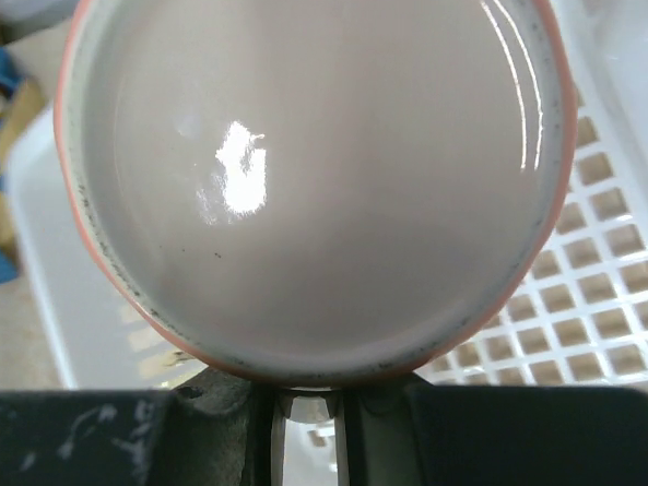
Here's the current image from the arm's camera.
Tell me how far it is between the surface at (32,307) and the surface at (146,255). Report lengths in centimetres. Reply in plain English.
Between the surface at (32,307) and the surface at (146,255), the distance is 61.4 centimetres.
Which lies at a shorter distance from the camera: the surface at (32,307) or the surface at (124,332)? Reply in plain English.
Comparing how far the surface at (32,307) and the surface at (124,332) are from the camera, the nearer is the surface at (124,332).
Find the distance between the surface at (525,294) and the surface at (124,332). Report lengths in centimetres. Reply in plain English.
Measured point to point, the surface at (525,294) and the surface at (124,332) are 25.3 centimetres apart.
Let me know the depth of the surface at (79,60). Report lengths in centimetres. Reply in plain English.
The camera is separated from the surface at (79,60) by 7.5 centimetres.
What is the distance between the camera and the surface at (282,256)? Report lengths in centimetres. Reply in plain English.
The surface at (282,256) sits 7.8 centimetres from the camera.
